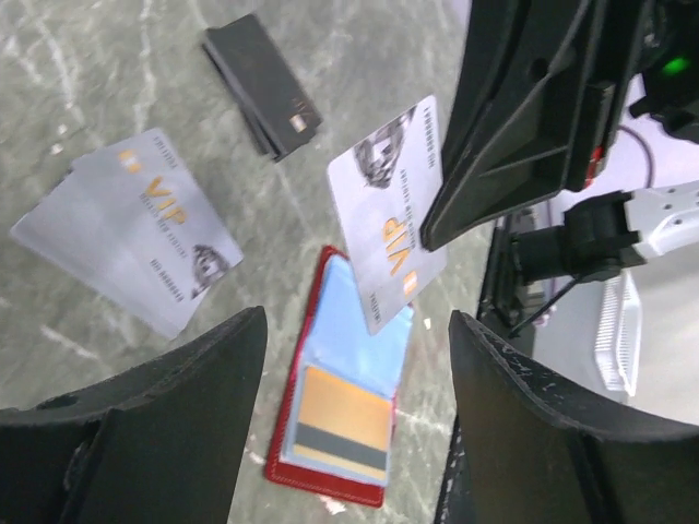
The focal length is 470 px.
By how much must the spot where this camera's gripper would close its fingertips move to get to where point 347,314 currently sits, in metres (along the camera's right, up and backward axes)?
(-0.003, -0.019, -0.188)

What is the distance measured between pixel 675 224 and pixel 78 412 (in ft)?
1.710

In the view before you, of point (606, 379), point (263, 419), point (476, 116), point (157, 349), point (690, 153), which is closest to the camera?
point (476, 116)

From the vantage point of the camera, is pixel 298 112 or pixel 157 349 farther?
pixel 298 112

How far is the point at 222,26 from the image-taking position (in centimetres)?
31.4

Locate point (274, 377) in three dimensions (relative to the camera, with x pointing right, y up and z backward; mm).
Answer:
(-45, -70, -289)

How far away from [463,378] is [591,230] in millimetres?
444

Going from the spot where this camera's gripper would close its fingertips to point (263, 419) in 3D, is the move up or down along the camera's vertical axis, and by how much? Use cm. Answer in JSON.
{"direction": "down", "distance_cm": 7.4}

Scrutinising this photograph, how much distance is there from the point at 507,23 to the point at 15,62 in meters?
0.216

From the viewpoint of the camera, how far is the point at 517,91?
18.3 centimetres

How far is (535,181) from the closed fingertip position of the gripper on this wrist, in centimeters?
12.6

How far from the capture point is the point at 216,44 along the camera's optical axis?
29.9 cm

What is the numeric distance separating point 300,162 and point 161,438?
282mm

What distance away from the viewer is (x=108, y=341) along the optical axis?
224mm

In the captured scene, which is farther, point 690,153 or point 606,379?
point 606,379

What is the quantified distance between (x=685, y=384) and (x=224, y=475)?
1868 mm

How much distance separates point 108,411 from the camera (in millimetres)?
71

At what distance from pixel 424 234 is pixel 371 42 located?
32.4 centimetres

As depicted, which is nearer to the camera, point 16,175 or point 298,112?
point 16,175

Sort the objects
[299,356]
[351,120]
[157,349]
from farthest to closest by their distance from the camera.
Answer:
[351,120]
[299,356]
[157,349]

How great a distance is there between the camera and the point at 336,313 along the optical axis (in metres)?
0.330

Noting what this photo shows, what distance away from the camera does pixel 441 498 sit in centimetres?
38.8

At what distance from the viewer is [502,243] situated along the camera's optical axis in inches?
22.28

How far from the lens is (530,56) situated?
0.590ft

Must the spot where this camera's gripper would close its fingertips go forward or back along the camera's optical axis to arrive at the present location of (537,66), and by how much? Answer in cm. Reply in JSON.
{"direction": "forward", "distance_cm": 3.1}

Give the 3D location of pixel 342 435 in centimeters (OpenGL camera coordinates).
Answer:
(-0.4, -11.4, -30.9)

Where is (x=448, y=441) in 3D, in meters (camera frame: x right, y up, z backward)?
(0.088, -0.159, -0.412)
